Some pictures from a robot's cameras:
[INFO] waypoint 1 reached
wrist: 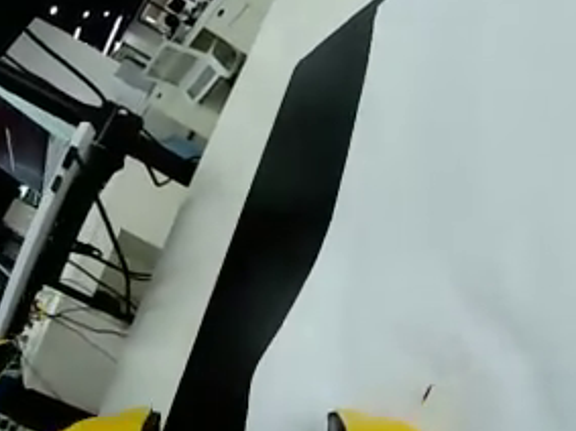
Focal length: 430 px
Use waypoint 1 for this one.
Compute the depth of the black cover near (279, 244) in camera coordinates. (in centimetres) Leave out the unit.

22.5

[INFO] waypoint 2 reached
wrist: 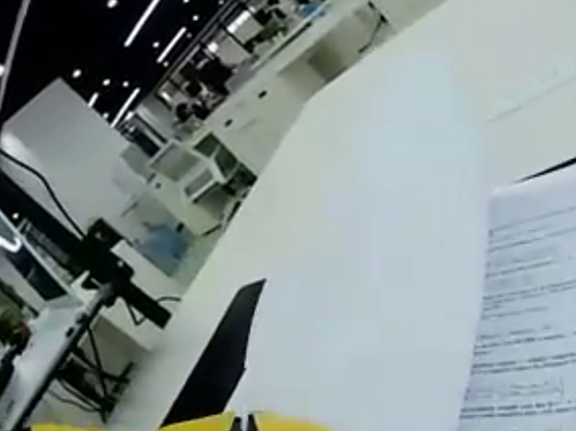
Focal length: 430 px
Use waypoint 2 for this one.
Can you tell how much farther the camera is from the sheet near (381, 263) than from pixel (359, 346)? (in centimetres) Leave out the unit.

5.5

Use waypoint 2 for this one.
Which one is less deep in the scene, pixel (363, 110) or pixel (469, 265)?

pixel (469, 265)

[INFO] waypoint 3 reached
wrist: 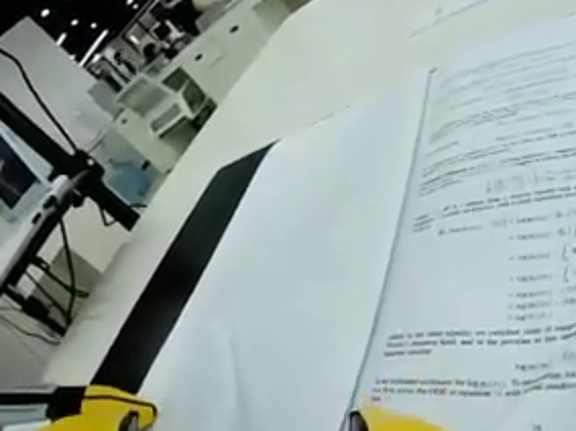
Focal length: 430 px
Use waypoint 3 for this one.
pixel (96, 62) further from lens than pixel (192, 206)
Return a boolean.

True

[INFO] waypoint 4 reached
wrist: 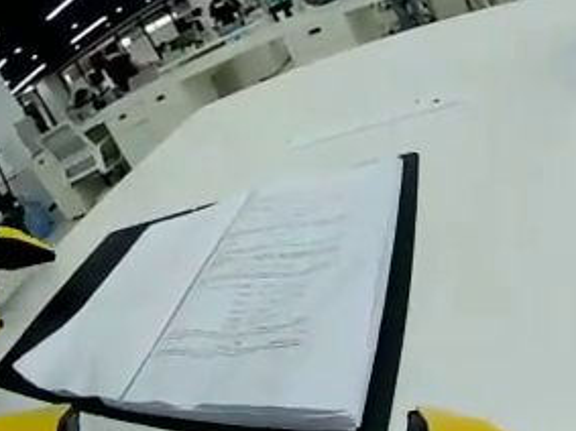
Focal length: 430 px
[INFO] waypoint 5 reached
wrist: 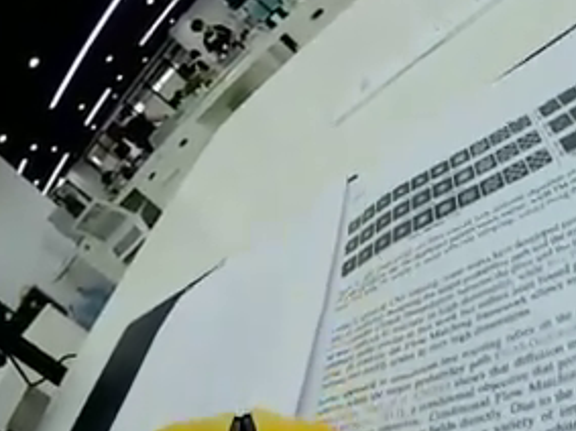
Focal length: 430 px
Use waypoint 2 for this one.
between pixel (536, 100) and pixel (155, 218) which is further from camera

pixel (155, 218)

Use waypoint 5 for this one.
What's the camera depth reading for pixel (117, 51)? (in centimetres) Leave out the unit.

524.8

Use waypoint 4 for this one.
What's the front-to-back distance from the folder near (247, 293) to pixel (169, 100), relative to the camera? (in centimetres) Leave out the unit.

236.8

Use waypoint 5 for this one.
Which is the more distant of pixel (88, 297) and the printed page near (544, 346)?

pixel (88, 297)

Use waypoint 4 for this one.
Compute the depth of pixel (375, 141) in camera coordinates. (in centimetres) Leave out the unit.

51.6

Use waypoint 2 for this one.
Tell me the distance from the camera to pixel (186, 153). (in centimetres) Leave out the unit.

326.3

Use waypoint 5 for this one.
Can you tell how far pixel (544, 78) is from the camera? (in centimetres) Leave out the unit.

15.4

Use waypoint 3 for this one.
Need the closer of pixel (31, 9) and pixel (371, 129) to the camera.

pixel (371, 129)

